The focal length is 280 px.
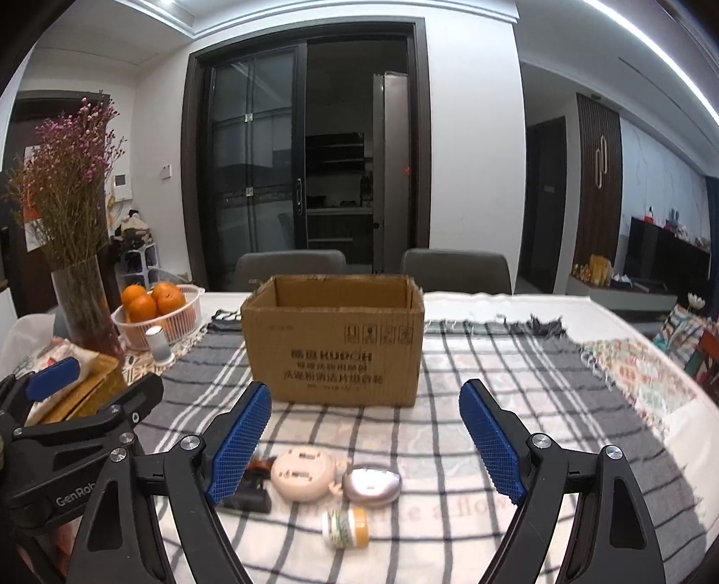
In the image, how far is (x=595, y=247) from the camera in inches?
83.46

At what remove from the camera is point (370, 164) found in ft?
11.539

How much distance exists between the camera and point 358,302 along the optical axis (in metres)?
0.470

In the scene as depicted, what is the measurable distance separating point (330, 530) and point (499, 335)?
20.30 inches

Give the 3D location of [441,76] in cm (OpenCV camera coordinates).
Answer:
(45.3, -123.7, 121.1)

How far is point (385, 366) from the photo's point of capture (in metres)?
0.343

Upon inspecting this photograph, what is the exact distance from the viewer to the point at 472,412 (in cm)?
9.7

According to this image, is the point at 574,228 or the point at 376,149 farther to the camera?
the point at 574,228

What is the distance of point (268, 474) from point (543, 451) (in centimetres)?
29.2

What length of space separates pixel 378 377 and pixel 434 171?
1.383 m

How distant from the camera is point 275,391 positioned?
14.68 inches

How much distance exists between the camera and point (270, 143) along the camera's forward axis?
1.509m

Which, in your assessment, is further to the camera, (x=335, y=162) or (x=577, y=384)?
(x=335, y=162)

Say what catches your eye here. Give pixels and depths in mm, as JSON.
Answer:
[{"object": "cardboard box", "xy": [335, 341], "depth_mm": 335}]

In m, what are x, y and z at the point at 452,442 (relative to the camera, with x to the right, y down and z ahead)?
(0.117, 0.189, 0.306)

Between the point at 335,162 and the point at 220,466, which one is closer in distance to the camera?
the point at 220,466

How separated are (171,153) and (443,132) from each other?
1726mm

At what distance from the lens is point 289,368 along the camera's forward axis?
0.355 metres
